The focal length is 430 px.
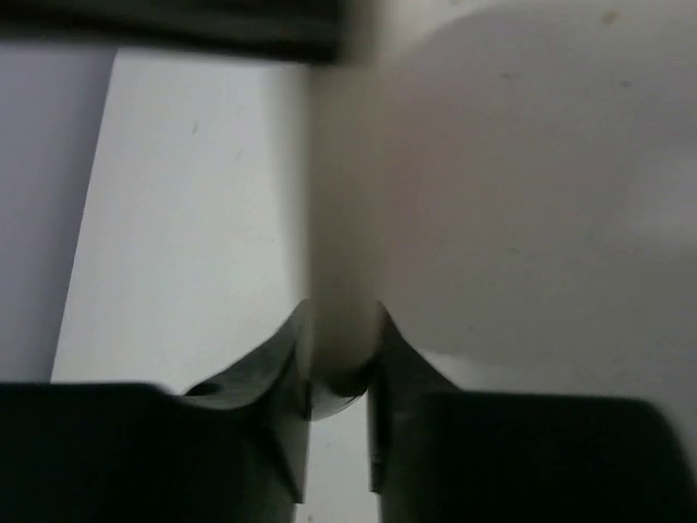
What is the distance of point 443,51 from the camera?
0.24 m

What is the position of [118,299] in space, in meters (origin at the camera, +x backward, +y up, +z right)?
(-0.413, -0.039, -0.232)

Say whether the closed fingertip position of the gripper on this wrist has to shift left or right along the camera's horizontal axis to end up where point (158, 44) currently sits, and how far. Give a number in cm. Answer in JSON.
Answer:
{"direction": "left", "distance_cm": 1.9}

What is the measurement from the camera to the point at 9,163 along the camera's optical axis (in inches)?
19.05

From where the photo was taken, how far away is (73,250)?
53.2cm

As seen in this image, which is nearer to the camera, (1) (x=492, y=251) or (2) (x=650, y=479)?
(2) (x=650, y=479)

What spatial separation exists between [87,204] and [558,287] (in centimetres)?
53.2

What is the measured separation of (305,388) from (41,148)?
22.24 inches

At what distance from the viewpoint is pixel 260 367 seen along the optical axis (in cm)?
8.8

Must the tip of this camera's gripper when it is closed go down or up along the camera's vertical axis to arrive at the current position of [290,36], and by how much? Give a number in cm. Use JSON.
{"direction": "up", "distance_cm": 4.7}

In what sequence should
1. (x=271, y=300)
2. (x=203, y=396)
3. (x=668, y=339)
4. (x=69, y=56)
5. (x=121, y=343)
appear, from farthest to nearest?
(x=69, y=56) → (x=121, y=343) → (x=271, y=300) → (x=668, y=339) → (x=203, y=396)

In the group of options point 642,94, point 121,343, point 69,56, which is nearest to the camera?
point 642,94

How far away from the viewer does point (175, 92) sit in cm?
42.4

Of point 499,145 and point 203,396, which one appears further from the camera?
point 499,145

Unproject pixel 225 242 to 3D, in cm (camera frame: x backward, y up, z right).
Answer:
(-32.5, 1.3, -10.0)

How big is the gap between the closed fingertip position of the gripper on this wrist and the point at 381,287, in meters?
0.08

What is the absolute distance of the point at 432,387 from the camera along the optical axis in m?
0.08

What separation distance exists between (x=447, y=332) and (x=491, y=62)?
5.48 inches

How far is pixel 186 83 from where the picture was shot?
41.5cm

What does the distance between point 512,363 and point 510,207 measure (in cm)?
7.0

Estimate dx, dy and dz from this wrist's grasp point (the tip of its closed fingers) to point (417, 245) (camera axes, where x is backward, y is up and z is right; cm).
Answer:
(-7.5, 2.6, 3.7)

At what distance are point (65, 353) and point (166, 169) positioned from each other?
24.2 centimetres

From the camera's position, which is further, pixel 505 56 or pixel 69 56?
pixel 69 56

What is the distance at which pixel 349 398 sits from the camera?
0.12 m

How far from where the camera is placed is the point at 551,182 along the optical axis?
0.620ft

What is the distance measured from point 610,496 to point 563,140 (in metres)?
0.19

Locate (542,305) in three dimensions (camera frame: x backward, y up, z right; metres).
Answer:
(-0.181, -0.020, 0.079)
